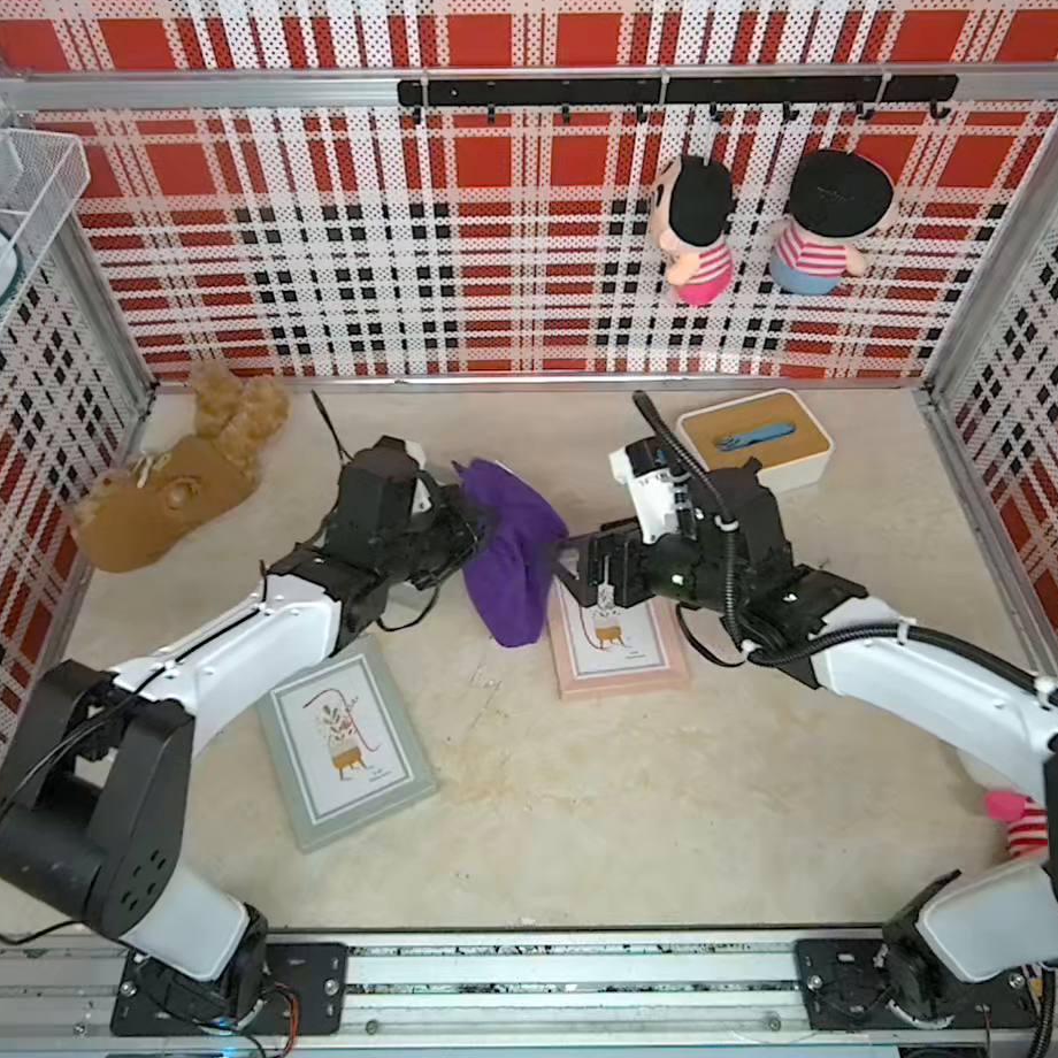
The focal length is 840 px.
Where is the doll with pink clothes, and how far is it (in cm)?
(692, 214), 99.3 cm
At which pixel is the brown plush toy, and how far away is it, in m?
(138, 512), 0.981 m
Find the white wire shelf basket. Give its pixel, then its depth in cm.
(30, 183), 92.1 cm
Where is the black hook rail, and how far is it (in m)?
(937, 92), 0.900 m
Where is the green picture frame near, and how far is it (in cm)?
(345, 763), 87.4 cm
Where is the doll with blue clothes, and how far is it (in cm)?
(840, 198), 94.0 cm
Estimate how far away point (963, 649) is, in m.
0.534
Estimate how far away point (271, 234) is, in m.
1.093
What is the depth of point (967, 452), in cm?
121.1
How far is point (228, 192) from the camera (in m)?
1.035
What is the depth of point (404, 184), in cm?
103.9
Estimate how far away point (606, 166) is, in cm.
102.5
